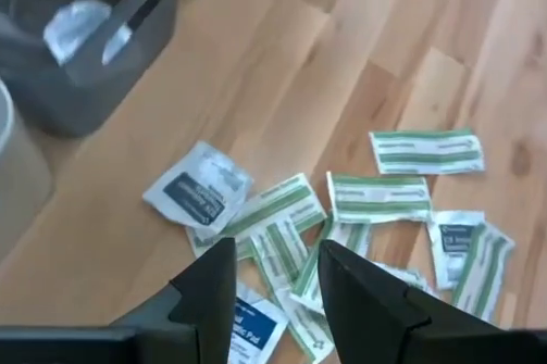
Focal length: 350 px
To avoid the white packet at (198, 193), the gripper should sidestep right.
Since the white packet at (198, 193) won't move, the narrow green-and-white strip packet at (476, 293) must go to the left in the image to meet it.
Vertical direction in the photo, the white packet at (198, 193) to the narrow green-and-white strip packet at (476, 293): down.
